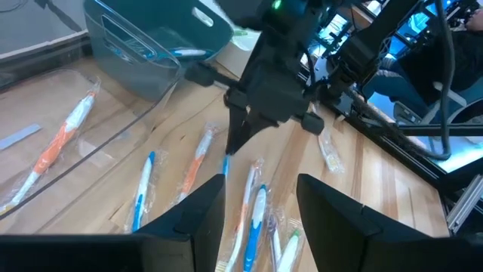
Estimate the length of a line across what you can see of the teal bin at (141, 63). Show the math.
True span ≈ 20.4 cm
Edges: (93, 50), (220, 50)
Span in the image = 220 - 93 = 127 px
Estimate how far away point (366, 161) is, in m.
0.524
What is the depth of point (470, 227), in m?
0.599
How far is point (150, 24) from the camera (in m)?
0.429
